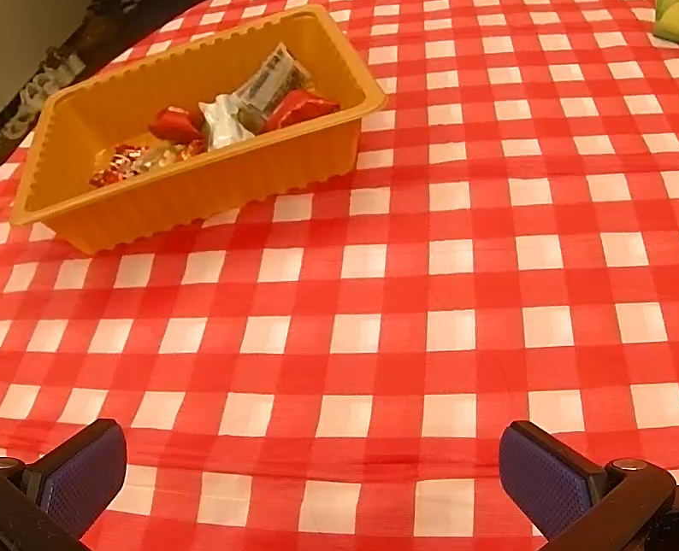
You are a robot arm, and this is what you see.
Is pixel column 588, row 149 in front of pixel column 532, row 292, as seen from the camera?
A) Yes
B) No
B) No
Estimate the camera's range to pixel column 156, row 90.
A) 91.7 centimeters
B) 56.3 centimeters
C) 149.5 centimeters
B) 56.3 centimeters
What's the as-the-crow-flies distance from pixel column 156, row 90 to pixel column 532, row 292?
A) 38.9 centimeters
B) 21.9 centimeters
A) 38.9 centimeters
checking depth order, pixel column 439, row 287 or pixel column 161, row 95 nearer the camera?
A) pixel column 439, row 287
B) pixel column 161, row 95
A) pixel column 439, row 287
